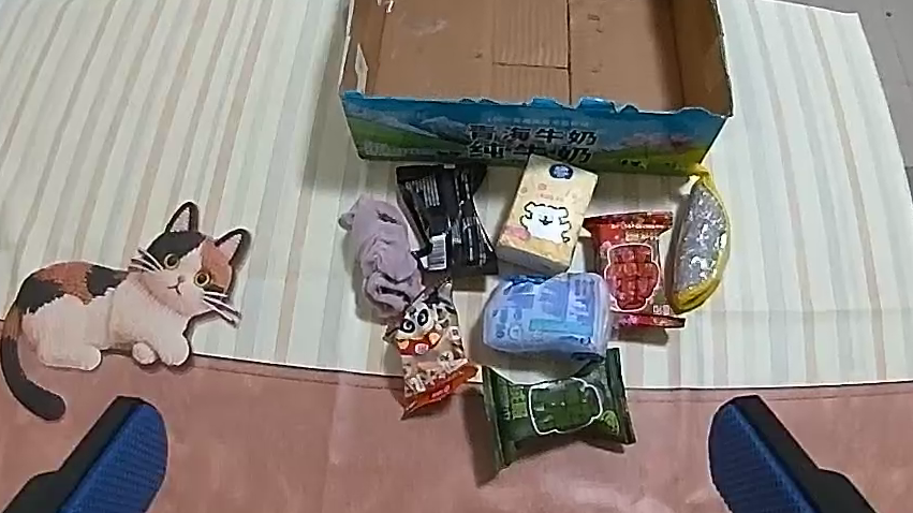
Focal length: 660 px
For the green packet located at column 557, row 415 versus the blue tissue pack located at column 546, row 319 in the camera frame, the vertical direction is down.
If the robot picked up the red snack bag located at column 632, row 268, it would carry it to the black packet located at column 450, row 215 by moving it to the left in the frame.
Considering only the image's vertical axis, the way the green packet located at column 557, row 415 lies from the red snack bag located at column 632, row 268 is down.
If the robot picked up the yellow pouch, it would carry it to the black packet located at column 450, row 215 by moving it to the left in the frame.
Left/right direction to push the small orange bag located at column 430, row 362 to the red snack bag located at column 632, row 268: right.
